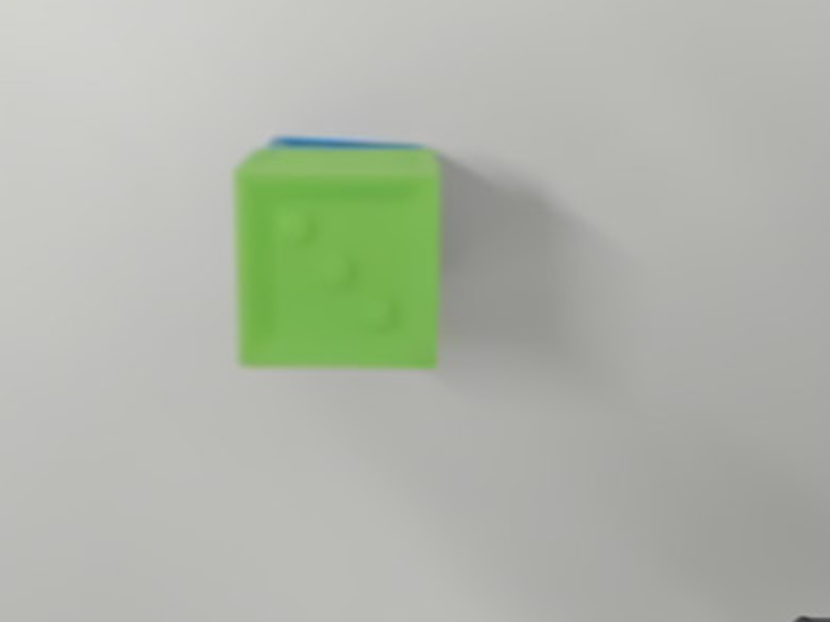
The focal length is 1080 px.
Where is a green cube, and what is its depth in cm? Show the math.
Position in the image: (337, 221)
Opposite edges: (239, 256), (438, 256)
Apparent span = 438 - 239 = 199 px
Real span ≈ 5.2 cm
Distance = focal length * real span / apparent span = 1080 * 5.2 / 199 = 28.2 cm
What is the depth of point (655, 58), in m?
0.372
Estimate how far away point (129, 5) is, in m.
0.365
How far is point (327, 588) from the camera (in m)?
0.424
